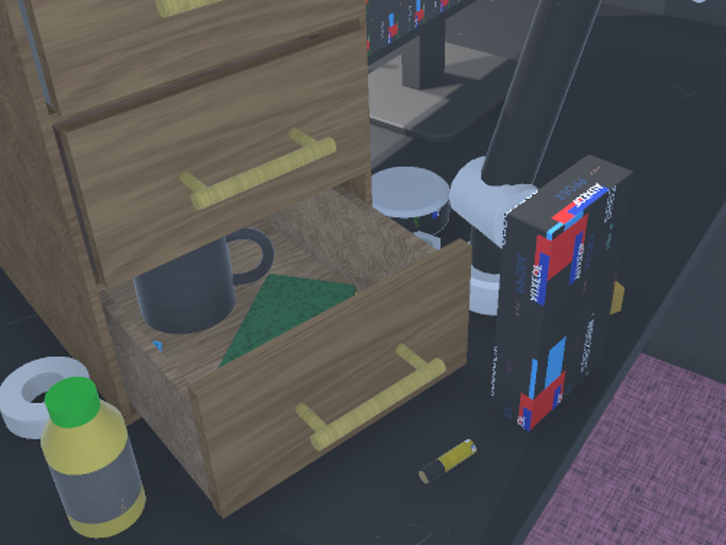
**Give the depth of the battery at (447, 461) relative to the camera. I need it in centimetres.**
~59.9 cm

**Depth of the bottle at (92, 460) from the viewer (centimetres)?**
~53.0 cm

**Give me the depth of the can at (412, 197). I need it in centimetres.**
~80.9 cm

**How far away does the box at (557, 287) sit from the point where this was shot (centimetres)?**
~55.9 cm

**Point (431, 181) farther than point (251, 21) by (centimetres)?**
~29.4 cm

